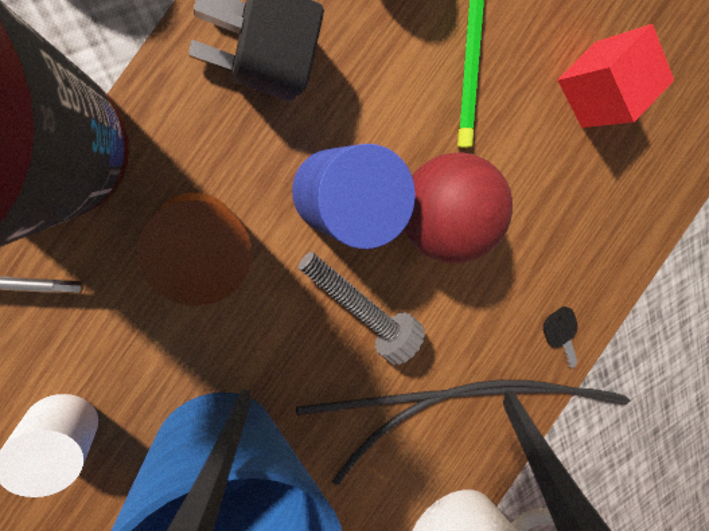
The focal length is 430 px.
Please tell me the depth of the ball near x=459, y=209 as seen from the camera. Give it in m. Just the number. 0.194
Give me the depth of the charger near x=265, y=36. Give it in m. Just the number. 0.168
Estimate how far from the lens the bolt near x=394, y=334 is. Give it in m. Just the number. 0.236
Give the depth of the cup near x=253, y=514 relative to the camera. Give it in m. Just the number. 0.223
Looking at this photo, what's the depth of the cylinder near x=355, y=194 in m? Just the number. 0.177
